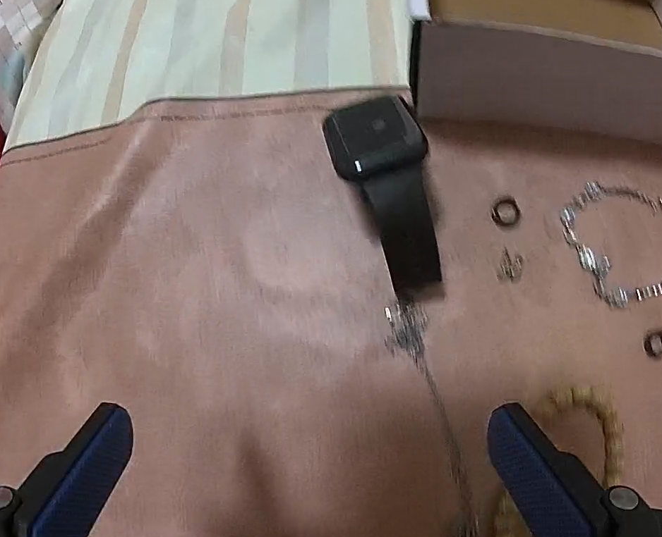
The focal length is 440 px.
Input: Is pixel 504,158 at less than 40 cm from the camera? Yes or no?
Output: yes
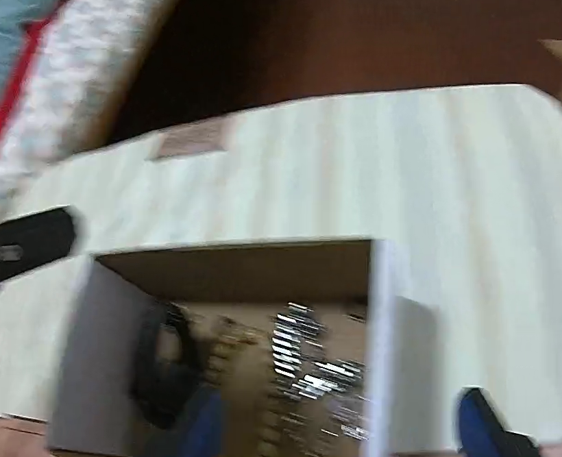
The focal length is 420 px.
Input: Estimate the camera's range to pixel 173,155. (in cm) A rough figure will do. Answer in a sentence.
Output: Pixel 173,155 sits about 37 cm away.
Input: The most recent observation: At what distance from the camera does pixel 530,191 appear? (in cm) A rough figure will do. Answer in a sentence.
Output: The depth is 23 cm.
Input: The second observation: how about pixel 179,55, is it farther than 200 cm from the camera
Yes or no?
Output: no
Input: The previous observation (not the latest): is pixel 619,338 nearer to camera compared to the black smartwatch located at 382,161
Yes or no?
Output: no
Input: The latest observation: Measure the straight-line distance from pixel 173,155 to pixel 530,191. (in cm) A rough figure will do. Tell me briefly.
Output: ~29 cm
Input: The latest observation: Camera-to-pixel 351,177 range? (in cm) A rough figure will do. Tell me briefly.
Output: Around 29 cm.
